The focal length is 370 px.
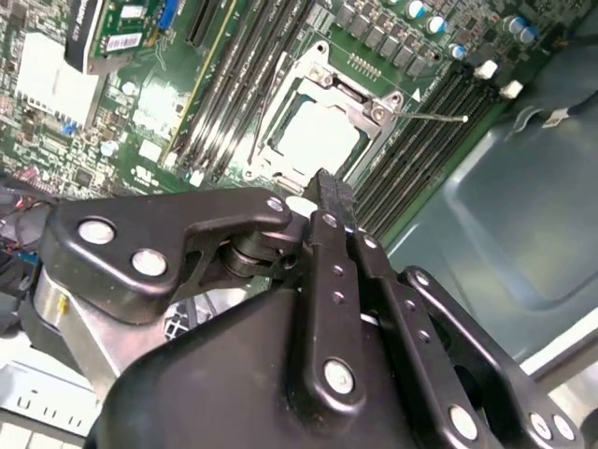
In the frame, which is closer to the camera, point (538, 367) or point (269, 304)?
point (269, 304)

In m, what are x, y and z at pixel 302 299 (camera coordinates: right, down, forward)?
(0.001, 0.017, 0.083)

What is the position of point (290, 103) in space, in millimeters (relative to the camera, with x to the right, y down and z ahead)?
(-5, -75, 232)

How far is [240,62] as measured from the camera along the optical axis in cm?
22.3

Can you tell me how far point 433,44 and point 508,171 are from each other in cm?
8.6

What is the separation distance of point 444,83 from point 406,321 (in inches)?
7.36

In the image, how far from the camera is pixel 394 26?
0.695 feet

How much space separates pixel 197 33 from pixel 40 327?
186mm

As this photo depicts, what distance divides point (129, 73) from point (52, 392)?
22.8 cm

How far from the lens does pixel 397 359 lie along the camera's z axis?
0.080m

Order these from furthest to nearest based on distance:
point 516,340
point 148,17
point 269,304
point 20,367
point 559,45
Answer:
point 20,367 > point 559,45 > point 148,17 > point 516,340 > point 269,304

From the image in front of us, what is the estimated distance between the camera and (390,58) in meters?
0.221

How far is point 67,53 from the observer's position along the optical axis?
6.54 inches

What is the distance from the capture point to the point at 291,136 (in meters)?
0.239

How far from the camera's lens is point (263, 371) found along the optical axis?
65 mm

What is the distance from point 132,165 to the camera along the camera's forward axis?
26.2 centimetres

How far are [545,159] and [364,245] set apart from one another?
13.2 centimetres

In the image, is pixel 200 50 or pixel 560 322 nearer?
pixel 560 322

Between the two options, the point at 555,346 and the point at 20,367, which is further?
the point at 20,367

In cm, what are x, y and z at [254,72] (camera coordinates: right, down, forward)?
(-2.6, -9.2, 22.6)

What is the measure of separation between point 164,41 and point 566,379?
259mm

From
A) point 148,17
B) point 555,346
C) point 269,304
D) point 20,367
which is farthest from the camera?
point 20,367

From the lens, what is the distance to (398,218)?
0.894ft
